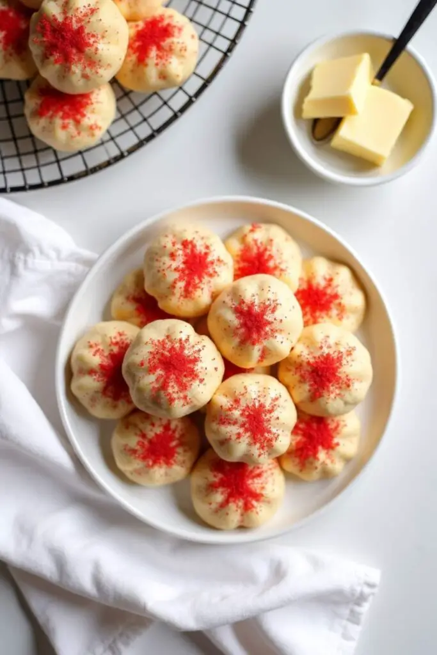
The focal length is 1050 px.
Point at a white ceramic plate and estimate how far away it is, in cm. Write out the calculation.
Location: (176, 496)
Edge pixels: (134, 514), (312, 220)
Apparent size = √((312 − 134)² + (514 − 220)²) = 344 px
Actual size ≈ 20.4 cm
Depth = focal length × actual size ÷ apparent size = 1050 × 20.4 ÷ 344 = 62.3 cm
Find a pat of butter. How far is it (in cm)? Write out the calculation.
Location: (374, 126)
Edge pixels: (349, 153), (402, 98)
Apparent size = √((402 − 349)² + (153 − 98)²) = 76 px
Actual size ≈ 4.4 cm
Depth = focal length × actual size ÷ apparent size = 1050 × 4.4 ÷ 76 = 60.8 cm
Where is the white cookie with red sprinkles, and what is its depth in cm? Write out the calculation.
Location: (172, 369)
Edge pixels: (130, 348), (214, 391)
Apparent size = √((214 − 130)² + (391 − 348)²) = 94 px
Actual size ≈ 5.2 cm
Depth = focal length × actual size ÷ apparent size = 1050 × 5.2 ÷ 94 = 58.1 cm
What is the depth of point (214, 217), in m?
0.62
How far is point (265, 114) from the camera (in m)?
0.64
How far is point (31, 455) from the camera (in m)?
0.62
